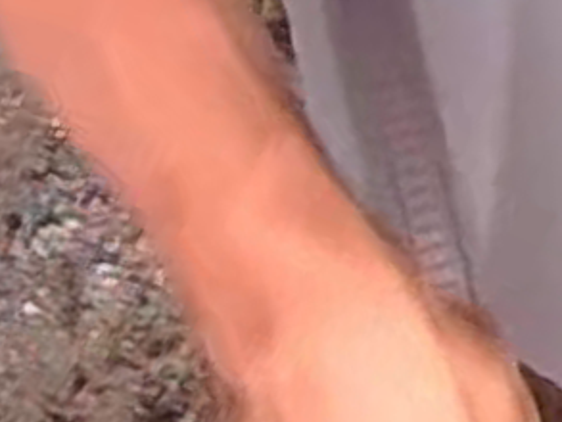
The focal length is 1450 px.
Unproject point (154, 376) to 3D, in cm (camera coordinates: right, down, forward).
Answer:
(-4.6, 6.0, 52.8)

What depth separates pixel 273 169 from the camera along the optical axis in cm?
29.0

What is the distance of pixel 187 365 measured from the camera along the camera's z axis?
1.734ft

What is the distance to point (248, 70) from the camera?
0.29 meters

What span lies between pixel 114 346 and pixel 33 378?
0.103 ft

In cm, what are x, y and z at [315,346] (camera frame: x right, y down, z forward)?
(0.7, 2.8, 30.6)

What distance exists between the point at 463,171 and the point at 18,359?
0.574ft

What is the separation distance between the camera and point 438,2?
0.52m

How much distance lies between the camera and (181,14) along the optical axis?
27.9 centimetres

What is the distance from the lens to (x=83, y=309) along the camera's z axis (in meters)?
0.53

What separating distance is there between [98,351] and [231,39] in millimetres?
266

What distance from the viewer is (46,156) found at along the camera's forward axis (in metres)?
0.55

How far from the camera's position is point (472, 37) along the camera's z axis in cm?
52.2

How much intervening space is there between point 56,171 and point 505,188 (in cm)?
16.8

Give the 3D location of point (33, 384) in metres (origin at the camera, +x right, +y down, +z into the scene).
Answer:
(-0.090, 0.063, 0.528)

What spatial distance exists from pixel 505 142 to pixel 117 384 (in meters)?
0.16

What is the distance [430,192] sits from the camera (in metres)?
0.50
